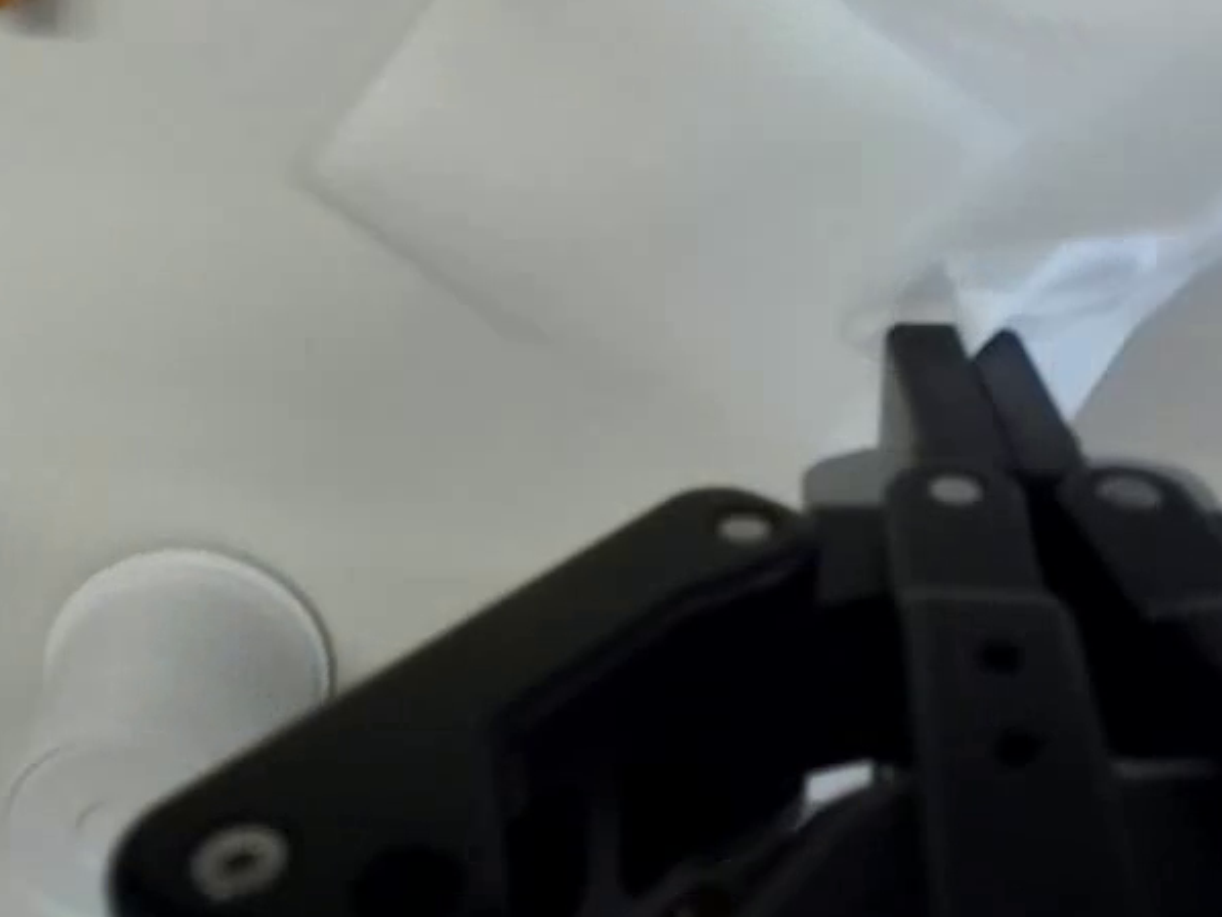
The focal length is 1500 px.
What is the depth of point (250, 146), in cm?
24.6
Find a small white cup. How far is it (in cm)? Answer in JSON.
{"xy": [187, 647], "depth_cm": 25.1}
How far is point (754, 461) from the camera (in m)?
0.266
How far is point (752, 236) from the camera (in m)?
0.251
